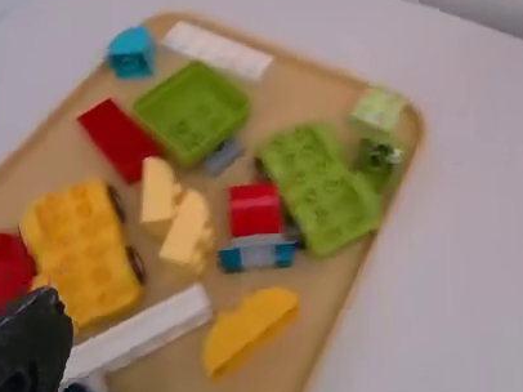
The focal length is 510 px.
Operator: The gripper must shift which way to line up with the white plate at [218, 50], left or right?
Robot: Left
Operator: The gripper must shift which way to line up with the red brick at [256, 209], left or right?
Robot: Left
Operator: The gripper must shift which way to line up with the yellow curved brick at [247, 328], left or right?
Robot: Left
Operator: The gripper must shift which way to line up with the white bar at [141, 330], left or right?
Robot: Left
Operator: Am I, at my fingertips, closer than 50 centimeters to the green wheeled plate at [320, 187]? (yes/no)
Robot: Yes
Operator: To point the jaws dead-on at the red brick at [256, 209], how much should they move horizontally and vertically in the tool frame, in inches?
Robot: Left 1.3 inches, down 4.6 inches
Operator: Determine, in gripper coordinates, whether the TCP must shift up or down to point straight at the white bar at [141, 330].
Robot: Down
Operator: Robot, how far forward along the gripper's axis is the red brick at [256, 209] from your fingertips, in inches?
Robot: 8.0 inches
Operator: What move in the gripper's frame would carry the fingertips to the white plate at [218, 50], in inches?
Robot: Left 3.0 inches, down 2.1 inches, forward 13.8 inches
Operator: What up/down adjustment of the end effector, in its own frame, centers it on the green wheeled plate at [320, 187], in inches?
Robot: Down 4.3 inches
